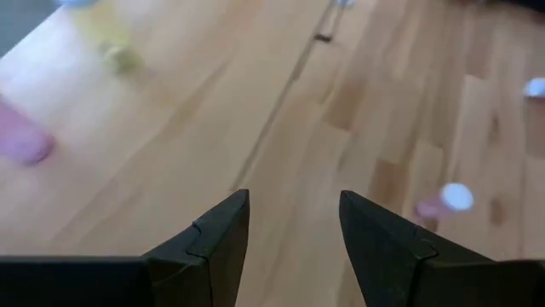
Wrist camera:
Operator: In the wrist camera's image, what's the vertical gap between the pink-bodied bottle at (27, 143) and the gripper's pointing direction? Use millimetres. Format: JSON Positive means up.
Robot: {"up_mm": 9}
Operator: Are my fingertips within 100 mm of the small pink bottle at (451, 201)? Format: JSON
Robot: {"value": false}
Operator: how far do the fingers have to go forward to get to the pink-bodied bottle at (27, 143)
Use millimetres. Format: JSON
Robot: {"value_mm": 52}
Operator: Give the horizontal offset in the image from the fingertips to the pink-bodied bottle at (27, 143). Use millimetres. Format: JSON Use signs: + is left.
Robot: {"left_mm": 151}
